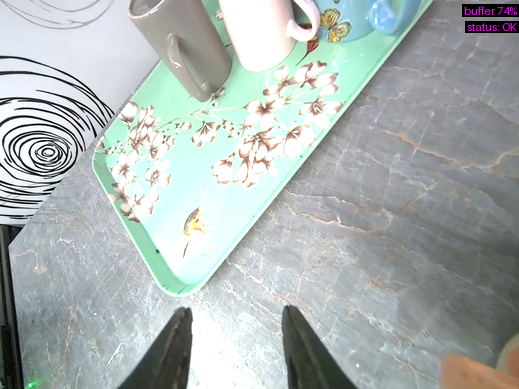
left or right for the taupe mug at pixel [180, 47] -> Left.
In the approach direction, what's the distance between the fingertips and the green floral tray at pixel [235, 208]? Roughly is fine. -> 149mm.
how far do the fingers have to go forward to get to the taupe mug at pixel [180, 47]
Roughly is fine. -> 233mm.
